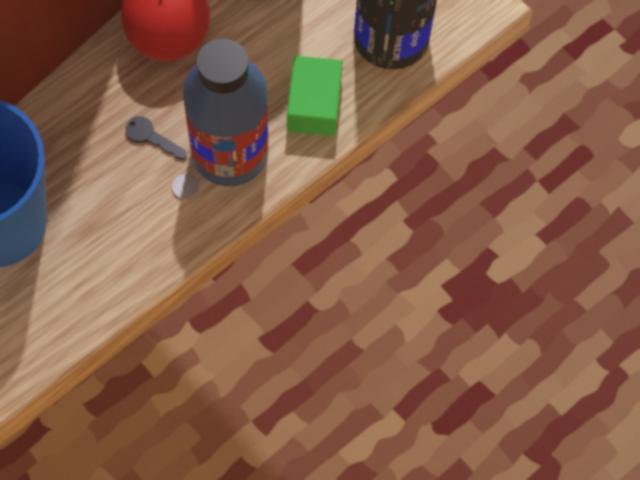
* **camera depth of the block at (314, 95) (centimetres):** 89.3
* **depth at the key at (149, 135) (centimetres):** 90.1
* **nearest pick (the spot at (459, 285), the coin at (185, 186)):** coin at (185, 186)
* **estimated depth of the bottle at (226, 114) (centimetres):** 81.0
